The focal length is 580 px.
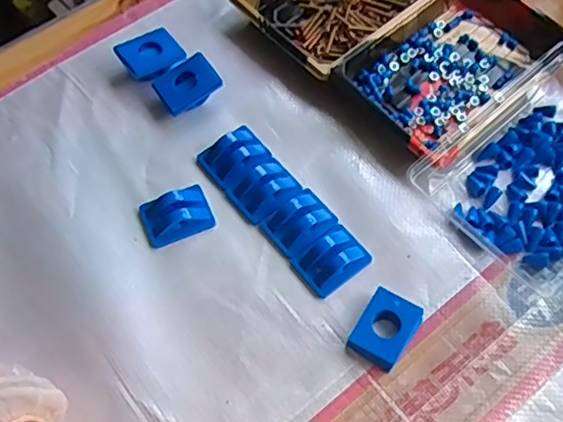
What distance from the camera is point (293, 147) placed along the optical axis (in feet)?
1.406

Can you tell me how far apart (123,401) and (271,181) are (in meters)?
0.169

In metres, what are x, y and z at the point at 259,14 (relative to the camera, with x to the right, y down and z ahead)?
(-0.017, -0.154, 0.474)

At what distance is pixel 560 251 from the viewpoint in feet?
1.235

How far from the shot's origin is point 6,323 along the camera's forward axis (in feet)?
1.205

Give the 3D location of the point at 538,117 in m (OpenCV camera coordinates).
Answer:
(0.189, -0.068, 0.428)

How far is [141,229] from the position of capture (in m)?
0.400

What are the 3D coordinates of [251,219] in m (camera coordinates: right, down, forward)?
(-0.020, 0.006, 0.400)

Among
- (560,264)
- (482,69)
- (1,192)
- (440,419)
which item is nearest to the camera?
(440,419)

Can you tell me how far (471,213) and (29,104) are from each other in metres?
0.332

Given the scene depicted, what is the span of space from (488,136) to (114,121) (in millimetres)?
274

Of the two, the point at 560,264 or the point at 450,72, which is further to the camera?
the point at 450,72

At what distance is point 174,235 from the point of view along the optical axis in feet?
1.289

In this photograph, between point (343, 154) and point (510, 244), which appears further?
point (343, 154)

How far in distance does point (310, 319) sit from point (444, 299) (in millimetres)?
88

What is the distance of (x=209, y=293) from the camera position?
1.244 feet

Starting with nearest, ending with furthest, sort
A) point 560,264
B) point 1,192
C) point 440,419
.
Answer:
point 440,419 < point 560,264 < point 1,192

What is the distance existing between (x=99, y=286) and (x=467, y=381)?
23.8cm

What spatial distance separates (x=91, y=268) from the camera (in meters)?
0.383

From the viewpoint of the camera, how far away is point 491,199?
40.2 centimetres

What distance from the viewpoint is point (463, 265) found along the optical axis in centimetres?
38.2

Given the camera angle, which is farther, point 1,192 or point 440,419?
point 1,192

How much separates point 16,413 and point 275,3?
1.182 ft
